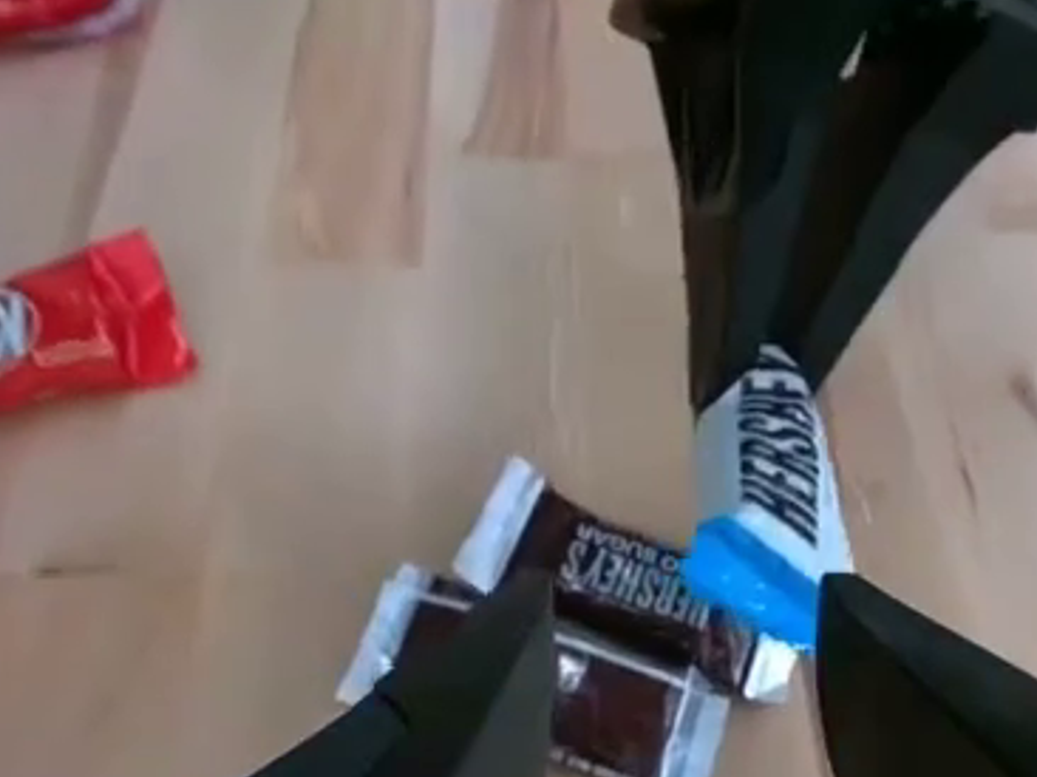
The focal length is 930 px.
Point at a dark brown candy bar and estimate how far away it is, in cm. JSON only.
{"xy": [613, 568], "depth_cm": 20.4}
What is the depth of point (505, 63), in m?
0.309
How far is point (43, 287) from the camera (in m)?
0.207
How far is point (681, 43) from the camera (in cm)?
17.0
